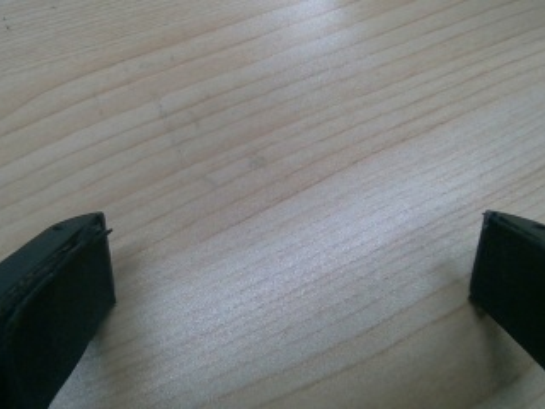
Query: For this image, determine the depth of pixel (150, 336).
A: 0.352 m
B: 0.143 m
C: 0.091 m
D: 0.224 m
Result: C
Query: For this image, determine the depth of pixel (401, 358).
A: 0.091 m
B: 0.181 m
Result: A
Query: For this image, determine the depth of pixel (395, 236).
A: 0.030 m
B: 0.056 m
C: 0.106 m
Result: C
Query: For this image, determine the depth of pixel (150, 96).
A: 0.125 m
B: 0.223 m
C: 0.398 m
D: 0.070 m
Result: A
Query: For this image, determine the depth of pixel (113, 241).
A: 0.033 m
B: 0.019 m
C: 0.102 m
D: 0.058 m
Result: C
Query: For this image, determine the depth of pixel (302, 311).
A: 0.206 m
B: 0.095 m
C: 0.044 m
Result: B
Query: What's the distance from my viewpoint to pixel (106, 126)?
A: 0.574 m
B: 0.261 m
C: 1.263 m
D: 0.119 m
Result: D
